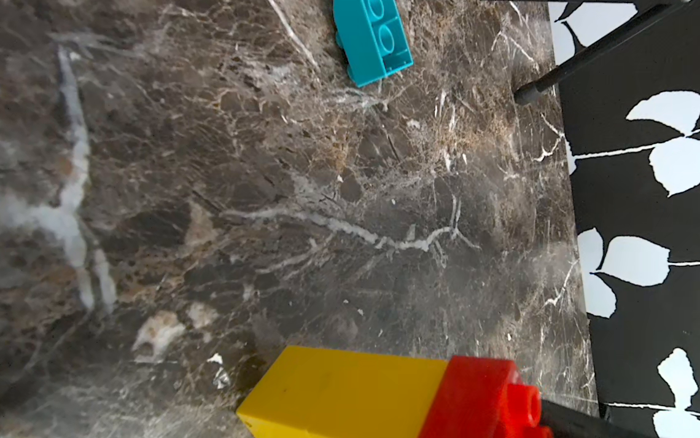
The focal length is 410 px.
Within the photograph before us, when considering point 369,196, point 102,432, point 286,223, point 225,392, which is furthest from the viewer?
point 369,196

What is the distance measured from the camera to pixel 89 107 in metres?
0.13

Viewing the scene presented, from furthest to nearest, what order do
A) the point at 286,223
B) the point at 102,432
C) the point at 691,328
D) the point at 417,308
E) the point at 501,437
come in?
the point at 691,328, the point at 417,308, the point at 286,223, the point at 102,432, the point at 501,437

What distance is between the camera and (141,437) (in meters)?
0.13

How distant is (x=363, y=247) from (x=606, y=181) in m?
0.59

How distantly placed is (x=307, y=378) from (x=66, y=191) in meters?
0.09

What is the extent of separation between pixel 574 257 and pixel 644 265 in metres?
0.14

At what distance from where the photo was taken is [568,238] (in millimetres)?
557

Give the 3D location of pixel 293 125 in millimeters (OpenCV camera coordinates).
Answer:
(-25, -39, 192)

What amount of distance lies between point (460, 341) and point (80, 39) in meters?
0.26

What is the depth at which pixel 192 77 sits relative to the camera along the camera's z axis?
6.21 inches

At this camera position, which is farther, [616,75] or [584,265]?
[584,265]

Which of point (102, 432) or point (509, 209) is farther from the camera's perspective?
point (509, 209)

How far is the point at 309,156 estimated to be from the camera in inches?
7.75

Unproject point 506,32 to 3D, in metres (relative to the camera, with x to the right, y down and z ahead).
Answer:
(0.169, -0.187, 0.435)

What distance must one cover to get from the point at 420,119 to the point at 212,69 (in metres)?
0.15

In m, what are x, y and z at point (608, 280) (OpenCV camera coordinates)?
(0.433, 0.096, 0.649)

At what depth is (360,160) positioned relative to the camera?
0.23 m

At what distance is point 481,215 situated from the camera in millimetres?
340

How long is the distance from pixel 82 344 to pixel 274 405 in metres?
0.06

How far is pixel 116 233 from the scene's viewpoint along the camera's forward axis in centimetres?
13.3

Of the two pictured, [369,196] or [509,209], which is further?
[509,209]

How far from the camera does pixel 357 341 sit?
8.16 inches
